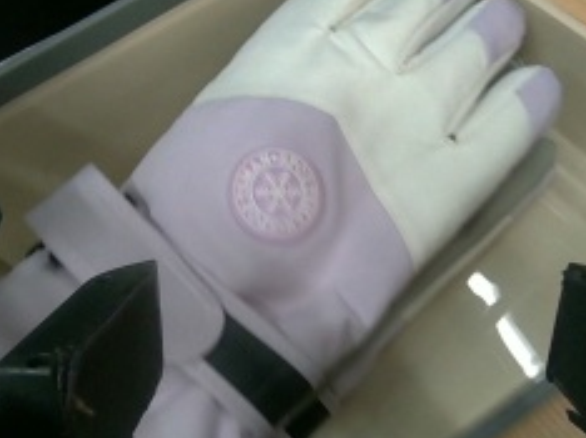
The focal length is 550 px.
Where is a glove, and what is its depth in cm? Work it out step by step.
Position in the image: (359, 128)
Edges: (146, 159), (366, 332)
Apparent span = √((366 − 146)² + (332 − 159)²) = 280 px
True span ≈ 9.1 cm
Depth = focal length × true span / apparent span = 550 × 9.1 / 280 = 17.9 cm
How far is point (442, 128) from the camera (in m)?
0.180
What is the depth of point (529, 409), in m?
0.120
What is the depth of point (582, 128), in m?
0.231
